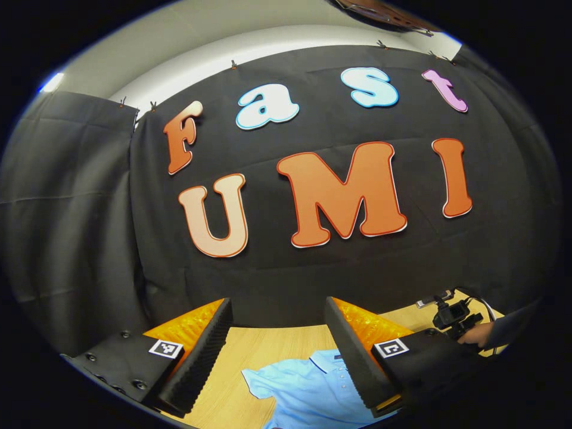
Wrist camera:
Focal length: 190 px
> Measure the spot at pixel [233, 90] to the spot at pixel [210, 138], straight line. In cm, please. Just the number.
23.5
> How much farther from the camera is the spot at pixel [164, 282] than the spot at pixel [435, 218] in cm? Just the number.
23.5
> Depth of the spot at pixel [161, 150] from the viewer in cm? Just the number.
63.7
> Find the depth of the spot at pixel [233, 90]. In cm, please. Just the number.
53.9
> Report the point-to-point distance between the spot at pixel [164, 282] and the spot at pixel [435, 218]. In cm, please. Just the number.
106.3
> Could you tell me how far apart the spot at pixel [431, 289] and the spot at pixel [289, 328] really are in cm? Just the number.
54.9
